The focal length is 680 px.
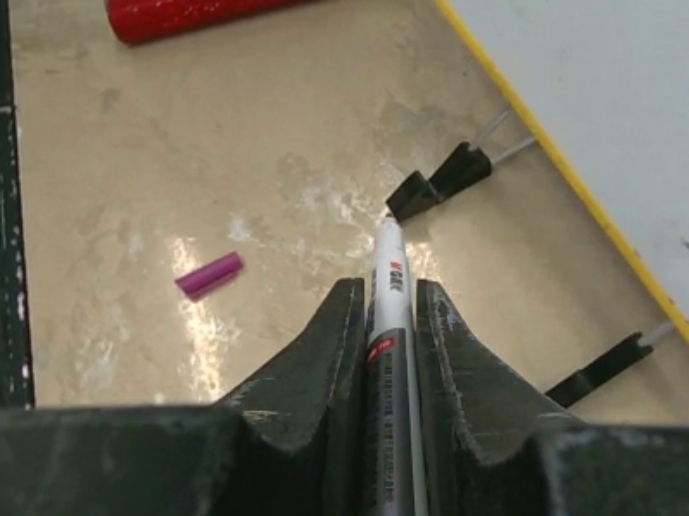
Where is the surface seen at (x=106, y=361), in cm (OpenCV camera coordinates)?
(-14.2, 6.1, 42.4)

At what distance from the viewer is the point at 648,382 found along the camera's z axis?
37.4cm

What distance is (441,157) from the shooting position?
1.499 feet

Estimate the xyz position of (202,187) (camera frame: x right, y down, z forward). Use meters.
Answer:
(-0.096, -0.049, 0.471)

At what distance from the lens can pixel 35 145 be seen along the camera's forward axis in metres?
0.505

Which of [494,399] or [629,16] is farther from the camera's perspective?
[629,16]

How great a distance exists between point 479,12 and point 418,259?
153 millimetres

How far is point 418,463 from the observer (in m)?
0.104

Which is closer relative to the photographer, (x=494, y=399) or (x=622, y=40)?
(x=494, y=399)

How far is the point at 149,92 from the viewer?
20.27 inches

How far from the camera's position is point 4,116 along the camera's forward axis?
51.9cm

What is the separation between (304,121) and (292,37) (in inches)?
3.29

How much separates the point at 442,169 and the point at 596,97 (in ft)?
0.441

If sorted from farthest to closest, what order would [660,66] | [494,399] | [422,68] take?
[422,68] > [660,66] > [494,399]

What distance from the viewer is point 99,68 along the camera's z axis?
20.94 inches

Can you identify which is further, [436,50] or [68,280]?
[436,50]

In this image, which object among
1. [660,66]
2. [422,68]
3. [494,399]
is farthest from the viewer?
[422,68]

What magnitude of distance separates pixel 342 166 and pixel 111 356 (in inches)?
7.43

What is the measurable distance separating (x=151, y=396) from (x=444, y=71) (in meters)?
0.297

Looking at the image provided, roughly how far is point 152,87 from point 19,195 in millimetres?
122

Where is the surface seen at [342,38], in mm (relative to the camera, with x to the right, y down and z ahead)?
(-1, -169, 516)

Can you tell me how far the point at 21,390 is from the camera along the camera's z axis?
420mm

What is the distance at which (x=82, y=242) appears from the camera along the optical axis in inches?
18.26
